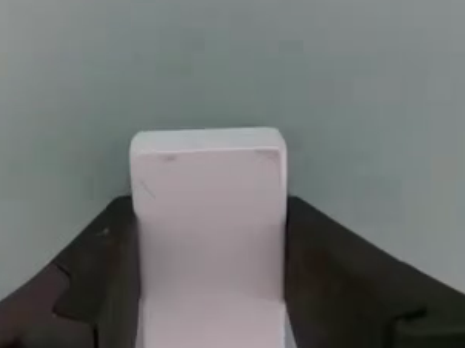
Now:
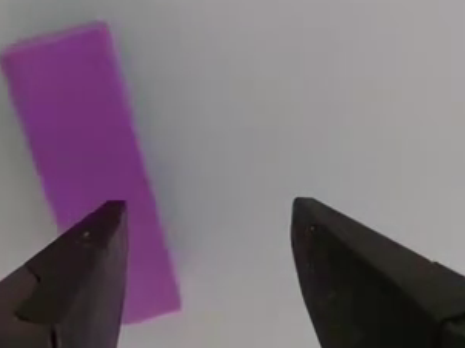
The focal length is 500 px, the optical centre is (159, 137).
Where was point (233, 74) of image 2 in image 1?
hidden
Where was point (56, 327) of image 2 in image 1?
on the gripper
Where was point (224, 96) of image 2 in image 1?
hidden
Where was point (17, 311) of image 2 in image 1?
on the gripper
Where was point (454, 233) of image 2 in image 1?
hidden
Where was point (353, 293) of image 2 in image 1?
on the gripper
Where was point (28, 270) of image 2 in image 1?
on the gripper
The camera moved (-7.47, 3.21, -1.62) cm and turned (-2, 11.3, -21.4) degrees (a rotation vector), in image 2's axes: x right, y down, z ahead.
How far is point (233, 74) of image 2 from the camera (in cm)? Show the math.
Match in image 1: hidden, so can't triangulate
Estimated depth ≈ 13.1 cm
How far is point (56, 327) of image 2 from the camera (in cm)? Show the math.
Match in image 1: it moves with the camera, so can't triangulate
Estimated depth ≈ 5.8 cm
